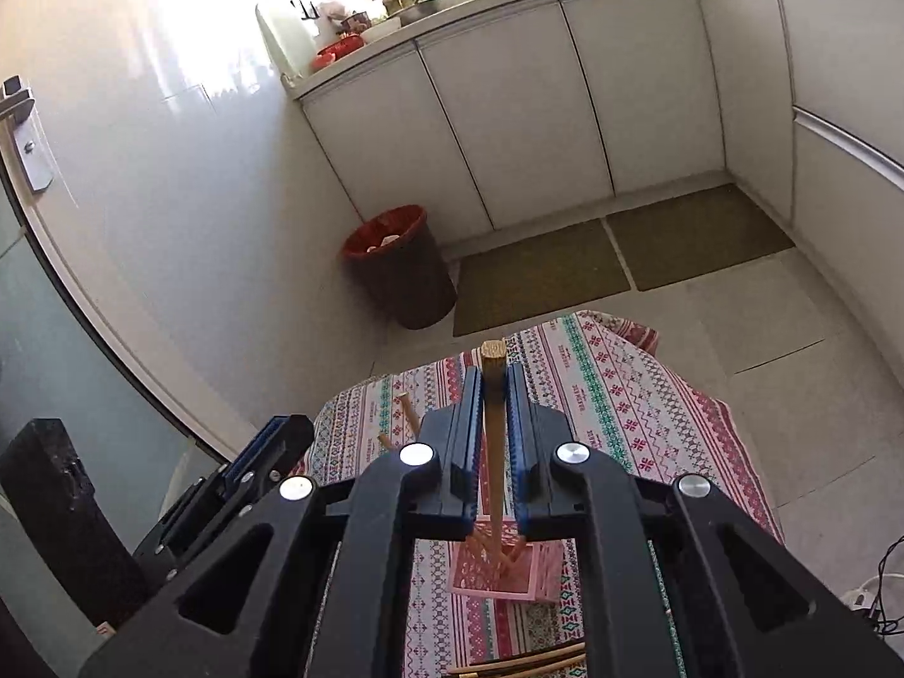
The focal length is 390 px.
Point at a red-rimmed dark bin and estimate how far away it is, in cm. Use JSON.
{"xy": [405, 275], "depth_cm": 103.3}
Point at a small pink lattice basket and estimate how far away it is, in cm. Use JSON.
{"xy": [531, 577], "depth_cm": 23.9}
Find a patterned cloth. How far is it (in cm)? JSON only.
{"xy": [590, 366], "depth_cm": 51.0}
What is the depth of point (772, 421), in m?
0.56
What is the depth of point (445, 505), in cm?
6.7
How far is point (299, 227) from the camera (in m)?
0.91
